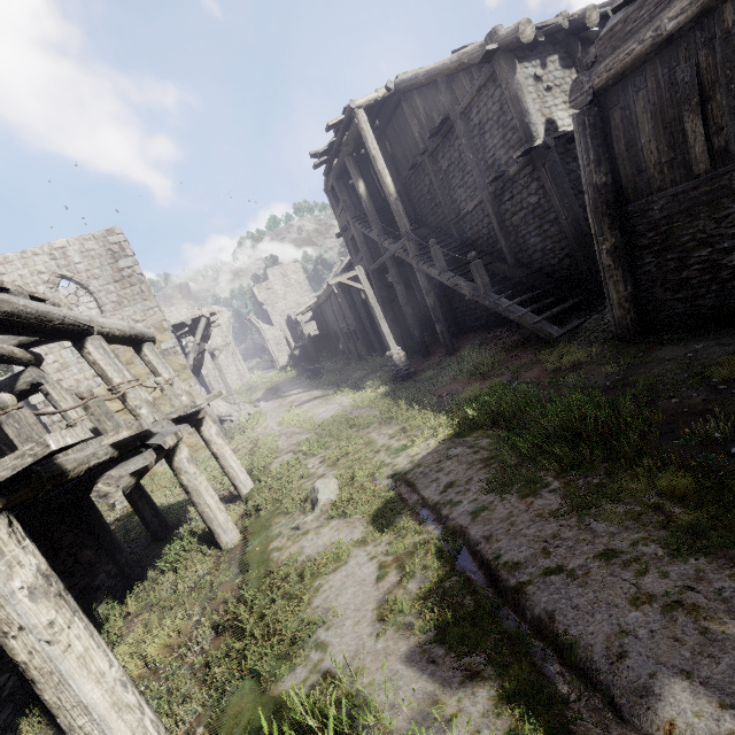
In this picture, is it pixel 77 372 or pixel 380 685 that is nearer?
pixel 380 685

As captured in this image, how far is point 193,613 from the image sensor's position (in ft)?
17.3

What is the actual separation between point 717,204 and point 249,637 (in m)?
8.86

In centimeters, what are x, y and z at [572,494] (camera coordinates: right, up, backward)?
(205, -127, -368)

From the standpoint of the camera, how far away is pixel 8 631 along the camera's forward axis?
8.54 ft

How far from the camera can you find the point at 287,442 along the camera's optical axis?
1219cm

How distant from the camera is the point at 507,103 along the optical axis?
10906 mm

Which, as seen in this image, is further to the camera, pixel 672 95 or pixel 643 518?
pixel 672 95

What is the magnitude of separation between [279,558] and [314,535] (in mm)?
574

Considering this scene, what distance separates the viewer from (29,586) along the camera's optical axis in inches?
107

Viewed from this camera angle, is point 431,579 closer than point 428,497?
Yes

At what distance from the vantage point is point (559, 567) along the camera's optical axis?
308 cm

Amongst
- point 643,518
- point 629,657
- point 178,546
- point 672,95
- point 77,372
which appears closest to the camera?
point 629,657

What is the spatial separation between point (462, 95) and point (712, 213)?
9.53m

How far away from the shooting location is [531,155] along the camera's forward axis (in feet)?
35.1

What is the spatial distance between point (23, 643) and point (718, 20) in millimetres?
10220

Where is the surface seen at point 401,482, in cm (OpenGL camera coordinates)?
(54, -185, -590)

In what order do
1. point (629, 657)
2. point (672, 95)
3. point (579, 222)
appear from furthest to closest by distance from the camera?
point (579, 222)
point (672, 95)
point (629, 657)

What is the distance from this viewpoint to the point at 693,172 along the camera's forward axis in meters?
5.90

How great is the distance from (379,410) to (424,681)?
8245 millimetres

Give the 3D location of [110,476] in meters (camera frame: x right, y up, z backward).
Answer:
(-3.19, -1.35, -4.57)

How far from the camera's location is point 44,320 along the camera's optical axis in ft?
17.3

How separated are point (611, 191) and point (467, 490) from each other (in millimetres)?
6438
